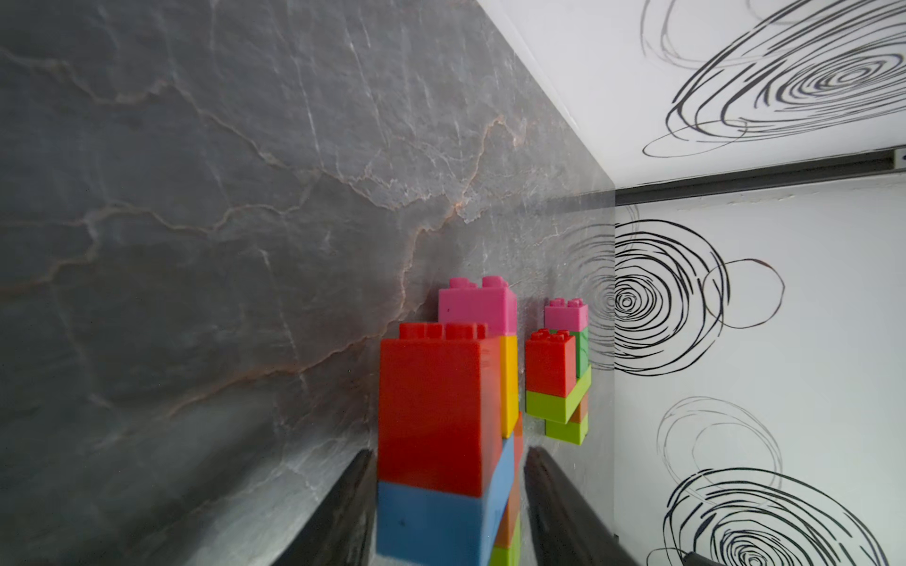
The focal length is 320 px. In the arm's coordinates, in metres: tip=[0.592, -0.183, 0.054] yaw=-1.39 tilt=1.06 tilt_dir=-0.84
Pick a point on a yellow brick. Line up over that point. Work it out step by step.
Yellow brick: pixel (505, 402)
Going straight down, the gripper lands at: (450, 464)
Offset right in the picture ≈ 0.028 m
Offset up in the picture ≈ 0.010 m
Picture right, in the arm's axes = (cos(yaw), sin(yaw)) = (cos(-1.39), sin(-1.39)) = (0.180, -0.984)
Picture up, in the arm's axes = (-sin(yaw), cos(yaw)) = (0.984, 0.180)
Move = offset right × picture right + offset up × picture up = 0.028 × (0.180, -0.984) + 0.010 × (0.984, 0.180) = (0.015, -0.026) m
New position = tip + move = (0.592, -0.183) + (0.015, -0.026) = (0.607, -0.209) m
Distance to move = √(0.015² + (-0.026)²) = 0.030 m
Lined up before the move (within 0.02 m)? 0.030 ≥ 0.02, so no
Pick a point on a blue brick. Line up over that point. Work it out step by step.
Blue brick: pixel (435, 527)
Going straight down, the gripper lands at: (450, 464)
Offset right in the picture ≈ -0.010 m
Offset up in the picture ≈ -0.011 m
Picture right, in the arm's axes = (cos(yaw), sin(yaw)) = (cos(-1.39), sin(-1.39)) = (0.180, -0.984)
Picture up, in the arm's axes = (-sin(yaw), cos(yaw)) = (0.984, 0.180)
Move = offset right × picture right + offset up × picture up = -0.010 × (0.180, -0.984) + (-0.011) × (0.984, 0.180) = (-0.013, 0.008) m
New position = tip + move = (0.592, -0.183) + (-0.013, 0.008) = (0.579, -0.175) m
Distance to move = √((-0.013)² + 0.008²) = 0.015 m
Lined up before the move (within 0.02 m)? 0.015 < 0.02, so yes
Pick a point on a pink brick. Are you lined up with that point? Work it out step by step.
Pink brick: pixel (467, 303)
Going straight down, the gripper lands at: (450, 464)
Offset right in the picture ≈ 0.040 m
Offset up in the picture ≈ 0.043 m
Picture right, in the arm's axes = (cos(yaw), sin(yaw)) = (cos(-1.39), sin(-1.39)) = (0.180, -0.984)
Picture up, in the arm's axes = (-sin(yaw), cos(yaw)) = (0.984, 0.180)
Move = offset right × picture right + offset up × picture up = 0.040 × (0.180, -0.984) + 0.043 × (0.984, 0.180) = (0.050, -0.032) m
New position = tip + move = (0.592, -0.183) + (0.050, -0.032) = (0.642, -0.215) m
Distance to move = √(0.050² + (-0.032)²) = 0.059 m
Lined up (within 0.02 m)? 0.059 ≥ 0.02, so no
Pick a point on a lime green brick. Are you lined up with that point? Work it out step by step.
Lime green brick: pixel (549, 407)
Going straight down, the gripper lands at: (450, 464)
Offset right in the picture ≈ 0.161 m
Offset up in the picture ≈ -0.036 m (measured in the arm's xy plane; from this camera angle, the point appears above the landing spot)
Picture right, in the arm's axes = (cos(yaw), sin(yaw)) = (cos(-1.39), sin(-1.39)) = (0.180, -0.984)
Picture up, in the arm's axes = (-sin(yaw), cos(yaw)) = (0.984, 0.180)
Move = offset right × picture right + offset up × picture up = 0.161 × (0.180, -0.984) + (-0.036) × (0.984, 0.180) = (-0.006, -0.165) m
New position = tip + move = (0.592, -0.183) + (-0.006, -0.165) = (0.586, -0.348) m
Distance to move = √((-0.006)² + (-0.165)²) = 0.165 m
Lined up (within 0.02 m)? 0.165 ≥ 0.02, so no
